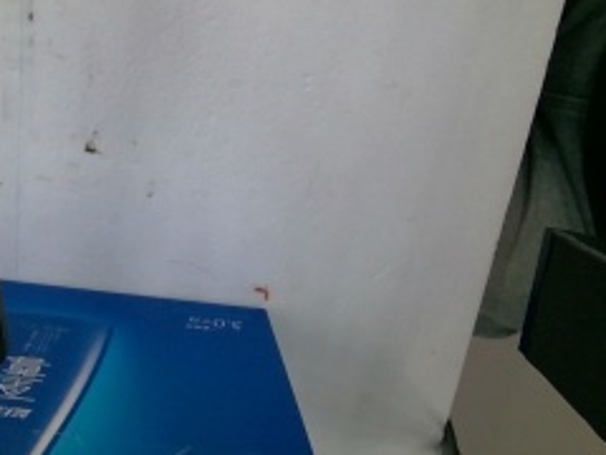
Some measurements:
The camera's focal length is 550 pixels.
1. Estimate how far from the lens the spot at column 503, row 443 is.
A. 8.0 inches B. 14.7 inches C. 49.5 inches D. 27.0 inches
C. 49.5 inches
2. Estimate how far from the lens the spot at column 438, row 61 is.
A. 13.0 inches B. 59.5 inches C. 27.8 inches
A. 13.0 inches
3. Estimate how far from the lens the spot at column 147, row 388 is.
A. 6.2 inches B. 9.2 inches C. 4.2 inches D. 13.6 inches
B. 9.2 inches
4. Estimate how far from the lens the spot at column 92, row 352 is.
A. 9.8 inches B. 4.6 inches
A. 9.8 inches
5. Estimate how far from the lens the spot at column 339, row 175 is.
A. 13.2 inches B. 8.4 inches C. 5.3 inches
A. 13.2 inches
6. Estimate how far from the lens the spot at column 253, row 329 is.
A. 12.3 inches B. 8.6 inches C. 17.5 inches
A. 12.3 inches
